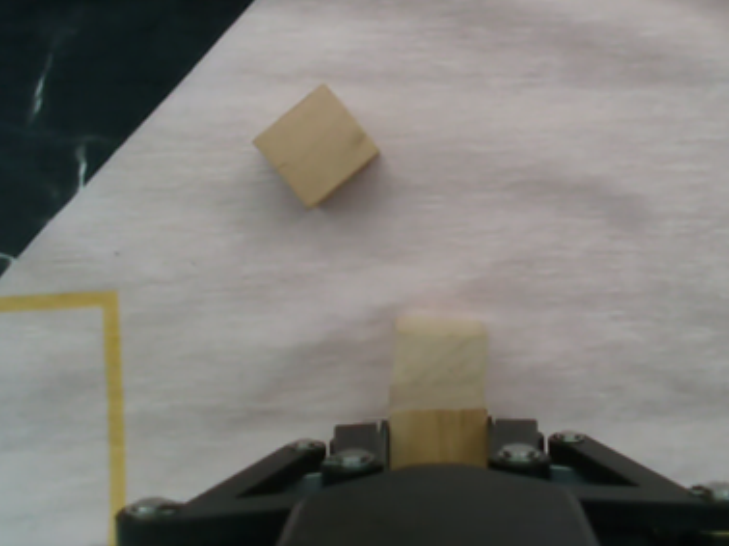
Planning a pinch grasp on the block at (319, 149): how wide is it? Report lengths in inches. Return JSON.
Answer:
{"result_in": 1.2}
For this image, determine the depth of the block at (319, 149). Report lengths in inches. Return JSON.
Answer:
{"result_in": 11.1}
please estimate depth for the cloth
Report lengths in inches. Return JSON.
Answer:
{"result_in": 12.3}
